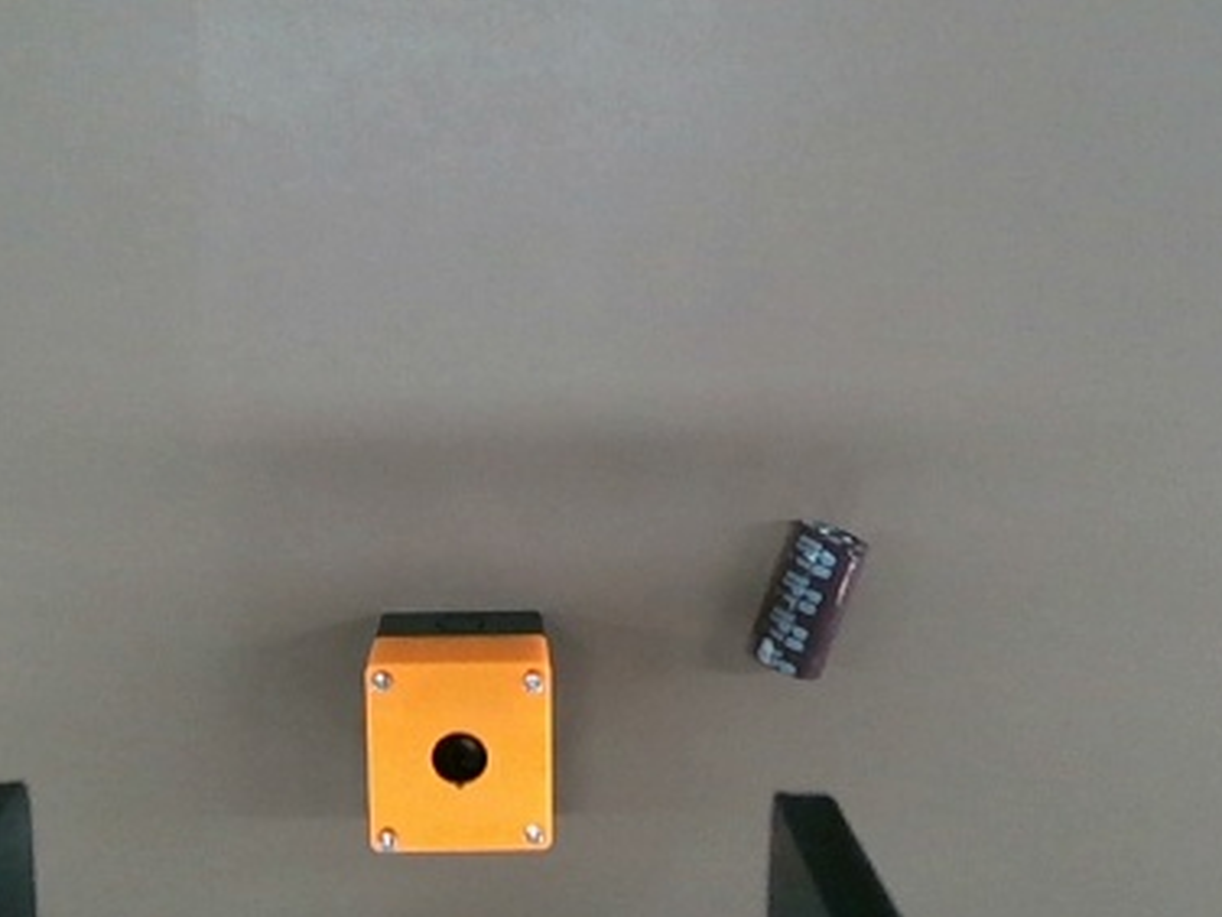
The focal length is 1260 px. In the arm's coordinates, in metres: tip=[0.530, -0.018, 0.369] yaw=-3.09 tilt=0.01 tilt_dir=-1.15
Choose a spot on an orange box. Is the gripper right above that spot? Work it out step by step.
Orange box: at (459, 736)
Where the gripper would land: (466, 416)
Error right in the image ~ -0.003 m
Error up in the image ~ -0.121 m
Image right, in the arm's axes = (cos(yaw), sin(yaw)) = (cos(-3.09), sin(-3.09)) = (-0.999, -0.052)
Image up, in the arm's axes = (-sin(yaw), cos(yaw)) = (0.052, -0.999)
Move = error right * image right + error up * image up = -0.003 * (-0.999, -0.052) + (-0.121) * (0.052, -0.999) = (-0.003, 0.121) m
Goal = tip + move = (0.530, -0.018) + (-0.003, 0.121) = (0.527, 0.103) m
Length of the move = sqrt((-0.003)**2 + 0.121**2) = 0.121 m
Lined up (within 0.02 m)? 0.121 >= 0.02, so no
